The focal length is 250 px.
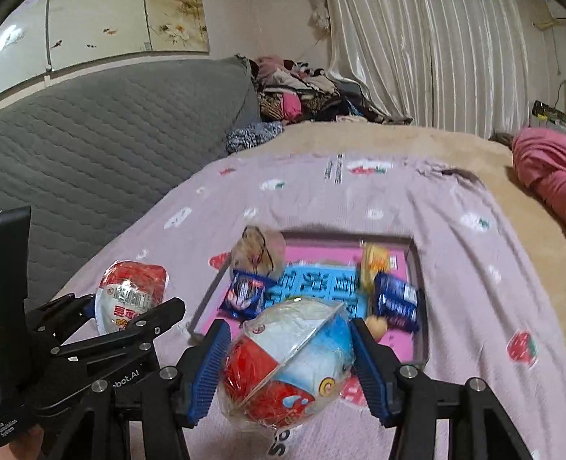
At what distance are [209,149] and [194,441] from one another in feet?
3.767

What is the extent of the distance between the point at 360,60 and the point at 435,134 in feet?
4.556

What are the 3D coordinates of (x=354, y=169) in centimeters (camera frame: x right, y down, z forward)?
(21.0, -18.4, 70.7)

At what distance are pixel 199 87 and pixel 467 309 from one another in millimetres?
1341

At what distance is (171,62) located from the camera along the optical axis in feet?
3.166

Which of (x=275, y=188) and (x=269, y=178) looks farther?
(x=269, y=178)

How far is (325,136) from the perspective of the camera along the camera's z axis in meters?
1.171

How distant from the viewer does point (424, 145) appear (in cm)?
93.1

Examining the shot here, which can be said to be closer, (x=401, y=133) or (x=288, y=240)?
(x=288, y=240)

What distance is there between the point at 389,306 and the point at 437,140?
1.107m

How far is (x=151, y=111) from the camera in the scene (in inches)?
31.69

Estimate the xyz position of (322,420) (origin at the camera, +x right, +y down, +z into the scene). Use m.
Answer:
(0.040, 0.192, 0.197)

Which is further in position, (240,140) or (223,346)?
(240,140)

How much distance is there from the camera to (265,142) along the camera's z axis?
1.246 metres

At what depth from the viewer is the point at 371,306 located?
1.032 feet

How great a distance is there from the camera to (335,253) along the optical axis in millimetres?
416

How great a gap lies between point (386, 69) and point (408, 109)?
0.451m

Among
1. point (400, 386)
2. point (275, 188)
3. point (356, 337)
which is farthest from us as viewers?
point (275, 188)

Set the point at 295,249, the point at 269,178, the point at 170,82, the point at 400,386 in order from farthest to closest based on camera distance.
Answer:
the point at 170,82 → the point at 269,178 → the point at 295,249 → the point at 400,386

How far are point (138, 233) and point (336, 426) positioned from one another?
625mm

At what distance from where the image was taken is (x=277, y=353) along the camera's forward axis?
79mm

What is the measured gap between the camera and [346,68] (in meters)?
2.022

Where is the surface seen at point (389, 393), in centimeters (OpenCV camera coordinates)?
(3.3, 4.9, 5.8)
